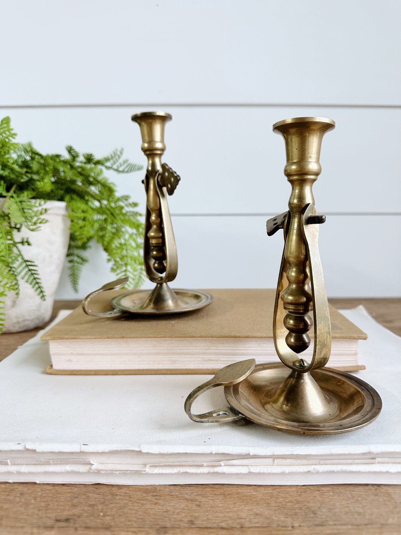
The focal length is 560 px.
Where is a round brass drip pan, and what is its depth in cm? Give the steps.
Location: (331, 383)
Edge pixels: (224, 392), (381, 406)
Apparent size = sqrt((381 - 224)**2 + (406 - 392)**2) = 158 px
Actual size ~ 9.5 cm
Distance from the camera = focal length * actual size / apparent size = 560 * 9.5 / 158 = 33.7 cm
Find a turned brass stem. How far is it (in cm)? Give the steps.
Location: (300, 197)
Edge pixels: (295, 351), (304, 117)
Apparent size = sqrt((304 - 295)**2 + (351 - 117)**2) = 234 px
Actual size ~ 13.4 cm
Distance from the camera = focal length * actual size / apparent size = 560 * 13.4 / 234 = 32.1 cm
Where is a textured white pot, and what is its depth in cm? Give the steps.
Location: (47, 267)
Edge pixels: (21, 330), (61, 201)
Apparent size = sqrt((61 - 21)**2 + (330 - 201)**2) = 135 px
Actual size ~ 12.6 cm
Distance from the camera = focal length * actual size / apparent size = 560 * 12.6 / 135 = 52.3 cm
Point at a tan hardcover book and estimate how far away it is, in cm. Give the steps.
Location: (183, 337)
Edge pixels: (42, 337), (362, 331)
Apparent size = sqrt((362 - 42)**2 + (337 - 331)**2) = 320 px
Actual size ~ 23.8 cm
Distance from the camera = focal length * actual size / apparent size = 560 * 23.8 / 320 = 41.6 cm
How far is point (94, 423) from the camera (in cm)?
34.0
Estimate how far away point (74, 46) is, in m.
0.660
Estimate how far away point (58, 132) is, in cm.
67.7
